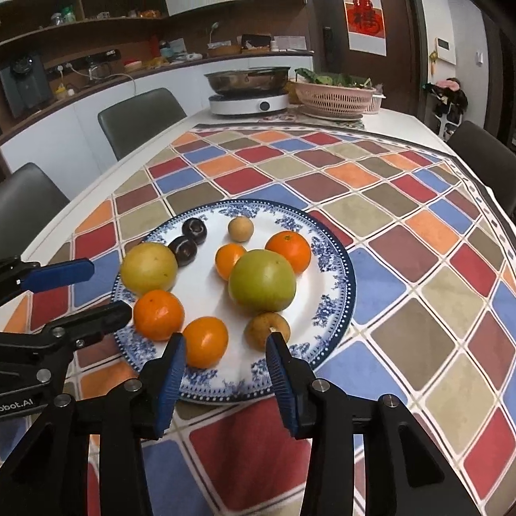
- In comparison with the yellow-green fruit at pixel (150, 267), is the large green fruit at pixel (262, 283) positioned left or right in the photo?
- Right.
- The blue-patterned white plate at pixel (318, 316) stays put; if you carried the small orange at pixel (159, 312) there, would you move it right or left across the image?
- Right.
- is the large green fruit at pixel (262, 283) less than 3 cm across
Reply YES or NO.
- NO.
